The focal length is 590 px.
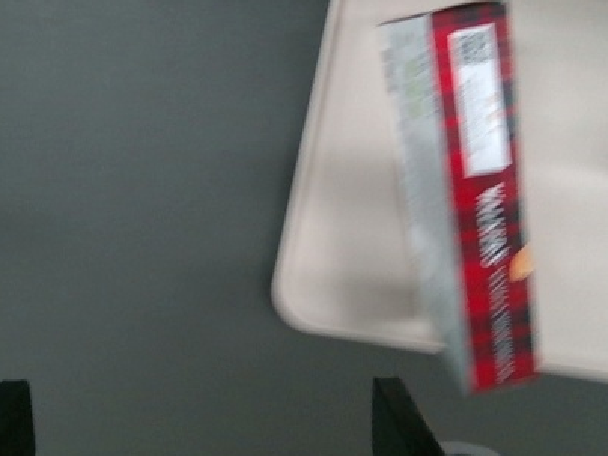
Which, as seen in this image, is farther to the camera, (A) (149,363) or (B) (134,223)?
(A) (149,363)

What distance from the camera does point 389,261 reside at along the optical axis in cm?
42.7

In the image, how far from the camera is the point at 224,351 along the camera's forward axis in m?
0.441

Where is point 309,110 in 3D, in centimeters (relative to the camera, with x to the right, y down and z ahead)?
(0.3, -7.9, 39.2)

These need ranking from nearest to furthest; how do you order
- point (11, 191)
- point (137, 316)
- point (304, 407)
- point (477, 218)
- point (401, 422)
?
point (401, 422) < point (477, 218) < point (11, 191) < point (137, 316) < point (304, 407)

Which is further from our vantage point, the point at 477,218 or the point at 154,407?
the point at 154,407

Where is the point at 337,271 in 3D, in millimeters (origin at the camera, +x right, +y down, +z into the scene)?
(23, 31, 426)

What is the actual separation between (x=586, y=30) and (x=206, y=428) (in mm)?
390

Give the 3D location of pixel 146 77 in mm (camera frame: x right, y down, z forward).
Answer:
(-105, -101, 376)

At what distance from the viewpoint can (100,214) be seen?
401mm

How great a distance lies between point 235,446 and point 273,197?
204mm

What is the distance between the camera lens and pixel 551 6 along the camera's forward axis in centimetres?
38.5

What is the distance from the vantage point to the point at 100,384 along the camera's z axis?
0.441m

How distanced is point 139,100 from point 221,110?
2.22 inches

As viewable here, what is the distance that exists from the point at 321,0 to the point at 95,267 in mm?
242

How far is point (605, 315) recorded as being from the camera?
17.80 inches

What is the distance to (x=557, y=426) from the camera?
1.581 feet

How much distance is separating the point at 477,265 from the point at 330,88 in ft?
0.505

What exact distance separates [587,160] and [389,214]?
0.139 m

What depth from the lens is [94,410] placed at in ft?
1.466

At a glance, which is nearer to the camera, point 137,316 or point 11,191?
point 11,191

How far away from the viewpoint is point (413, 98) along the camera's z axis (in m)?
0.330

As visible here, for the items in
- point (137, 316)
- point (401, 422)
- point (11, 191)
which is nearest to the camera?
point (401, 422)
